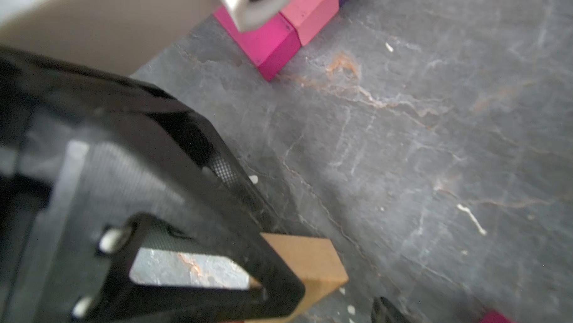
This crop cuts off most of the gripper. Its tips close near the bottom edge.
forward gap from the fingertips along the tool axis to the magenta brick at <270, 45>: 7.8 cm
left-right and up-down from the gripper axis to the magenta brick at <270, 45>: left: 1.5 cm / up: 10.2 cm
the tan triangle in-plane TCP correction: right: 0.6 cm / up: 2.0 cm
